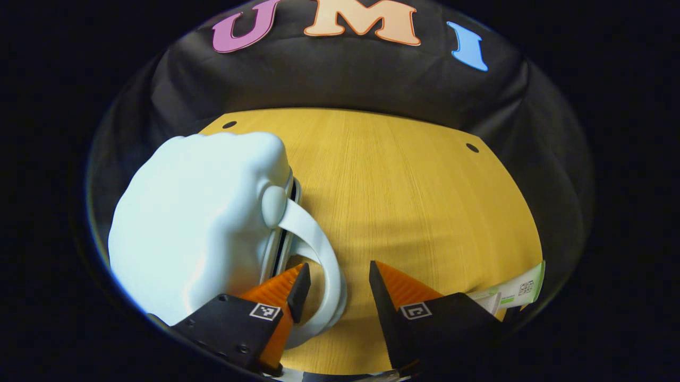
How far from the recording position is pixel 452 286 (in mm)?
180

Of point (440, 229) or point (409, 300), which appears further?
point (440, 229)

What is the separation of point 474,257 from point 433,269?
0.311 ft

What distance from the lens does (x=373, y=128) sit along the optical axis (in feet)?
1.443

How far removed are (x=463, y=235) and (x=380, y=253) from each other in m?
0.165

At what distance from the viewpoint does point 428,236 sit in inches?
9.39

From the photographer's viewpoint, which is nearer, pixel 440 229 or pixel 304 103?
pixel 440 229

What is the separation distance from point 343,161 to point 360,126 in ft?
0.589

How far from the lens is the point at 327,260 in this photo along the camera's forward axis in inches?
5.52

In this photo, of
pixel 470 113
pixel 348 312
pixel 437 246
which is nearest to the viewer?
pixel 348 312

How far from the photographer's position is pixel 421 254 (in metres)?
0.219

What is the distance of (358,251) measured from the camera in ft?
0.729

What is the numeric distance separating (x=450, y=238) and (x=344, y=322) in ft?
0.724

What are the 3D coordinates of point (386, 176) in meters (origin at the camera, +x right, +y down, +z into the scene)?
(0.089, -0.040, 0.319)

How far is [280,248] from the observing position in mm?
152

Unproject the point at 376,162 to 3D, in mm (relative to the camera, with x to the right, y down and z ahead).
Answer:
(75, -76, 343)

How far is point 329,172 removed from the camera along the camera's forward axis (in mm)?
319
